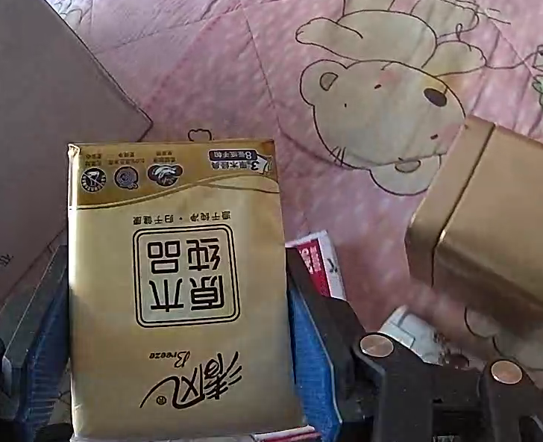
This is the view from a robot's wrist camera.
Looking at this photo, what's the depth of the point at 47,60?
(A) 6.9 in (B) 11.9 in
(A)
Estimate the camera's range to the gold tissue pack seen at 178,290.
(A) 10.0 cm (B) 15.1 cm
(A)
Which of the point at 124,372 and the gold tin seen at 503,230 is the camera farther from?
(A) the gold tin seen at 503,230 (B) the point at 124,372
(A)
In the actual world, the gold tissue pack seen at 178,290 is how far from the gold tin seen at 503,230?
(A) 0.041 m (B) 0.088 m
(B)
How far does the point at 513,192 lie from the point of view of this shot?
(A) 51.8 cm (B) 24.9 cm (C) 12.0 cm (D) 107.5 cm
(C)
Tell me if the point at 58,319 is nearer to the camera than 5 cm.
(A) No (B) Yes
(A)
